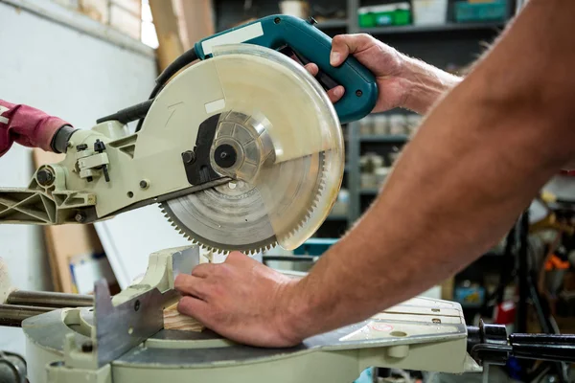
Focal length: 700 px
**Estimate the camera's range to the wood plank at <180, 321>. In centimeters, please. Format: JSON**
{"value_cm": 93.1}

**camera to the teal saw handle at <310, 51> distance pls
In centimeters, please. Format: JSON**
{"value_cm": 102.3}

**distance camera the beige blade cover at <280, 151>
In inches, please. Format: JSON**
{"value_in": 36.2}

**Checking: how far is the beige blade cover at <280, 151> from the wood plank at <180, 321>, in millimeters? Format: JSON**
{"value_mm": 262}

